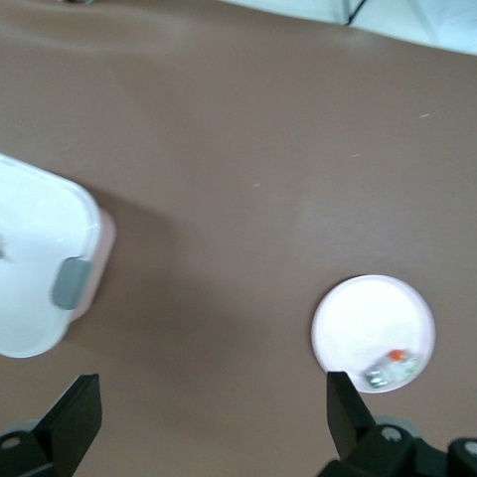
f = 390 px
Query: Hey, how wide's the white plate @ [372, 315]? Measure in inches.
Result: 7.6 in.
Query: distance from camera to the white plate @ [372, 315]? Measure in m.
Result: 0.615 m.
